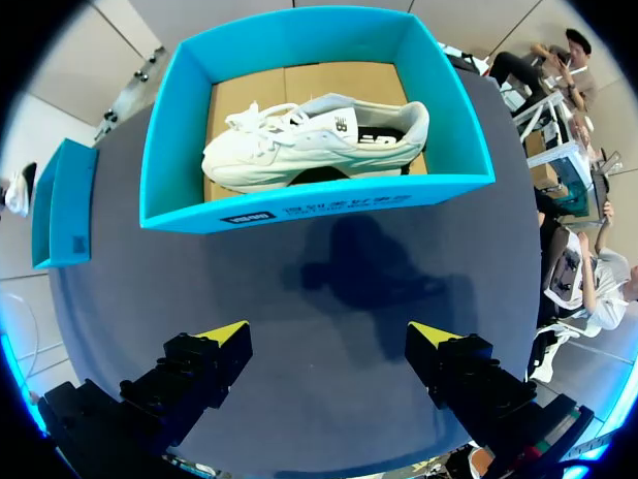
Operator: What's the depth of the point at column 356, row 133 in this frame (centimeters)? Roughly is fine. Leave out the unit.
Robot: 20
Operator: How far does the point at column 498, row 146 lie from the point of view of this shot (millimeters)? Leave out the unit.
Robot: 303
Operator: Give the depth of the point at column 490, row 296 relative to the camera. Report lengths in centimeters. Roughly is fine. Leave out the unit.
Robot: 30
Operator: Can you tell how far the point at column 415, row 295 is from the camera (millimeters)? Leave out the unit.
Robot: 300
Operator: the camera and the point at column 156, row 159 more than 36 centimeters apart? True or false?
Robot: false
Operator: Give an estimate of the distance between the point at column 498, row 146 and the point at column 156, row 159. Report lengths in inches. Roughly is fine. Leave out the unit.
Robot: 23
